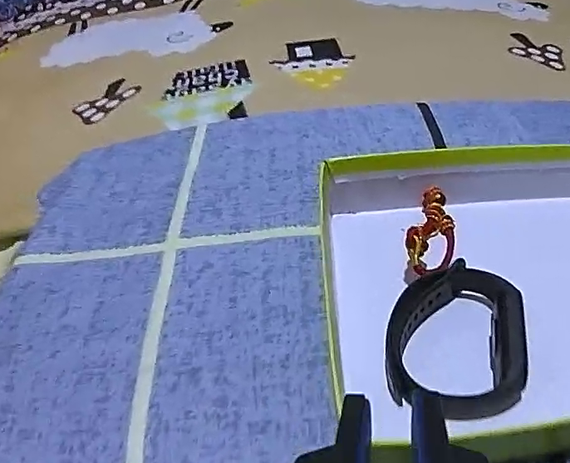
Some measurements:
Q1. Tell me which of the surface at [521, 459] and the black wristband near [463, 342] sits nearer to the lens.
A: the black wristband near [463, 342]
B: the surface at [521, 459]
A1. B

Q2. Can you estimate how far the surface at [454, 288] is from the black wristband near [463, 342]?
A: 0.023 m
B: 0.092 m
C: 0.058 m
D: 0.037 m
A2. A

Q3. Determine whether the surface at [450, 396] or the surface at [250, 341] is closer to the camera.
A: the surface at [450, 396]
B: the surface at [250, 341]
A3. A

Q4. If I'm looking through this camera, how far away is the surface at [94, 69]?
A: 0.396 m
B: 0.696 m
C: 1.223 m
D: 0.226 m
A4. B

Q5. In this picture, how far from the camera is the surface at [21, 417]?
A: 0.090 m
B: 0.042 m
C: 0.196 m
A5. C

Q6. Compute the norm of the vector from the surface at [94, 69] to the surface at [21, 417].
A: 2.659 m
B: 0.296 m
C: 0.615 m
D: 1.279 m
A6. C

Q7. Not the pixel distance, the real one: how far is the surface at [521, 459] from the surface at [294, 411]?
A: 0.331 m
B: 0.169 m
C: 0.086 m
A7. C

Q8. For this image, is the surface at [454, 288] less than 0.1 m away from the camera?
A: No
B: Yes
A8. A

